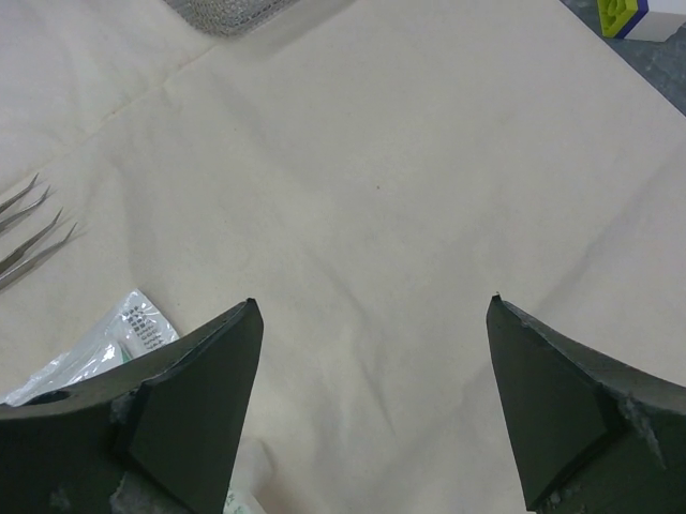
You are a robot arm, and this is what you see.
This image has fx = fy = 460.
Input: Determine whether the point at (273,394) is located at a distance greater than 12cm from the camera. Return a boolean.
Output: true
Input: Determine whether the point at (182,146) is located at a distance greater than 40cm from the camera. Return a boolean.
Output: false
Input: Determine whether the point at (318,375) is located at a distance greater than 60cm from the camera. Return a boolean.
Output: false
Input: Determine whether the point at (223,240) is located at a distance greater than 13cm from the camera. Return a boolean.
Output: true
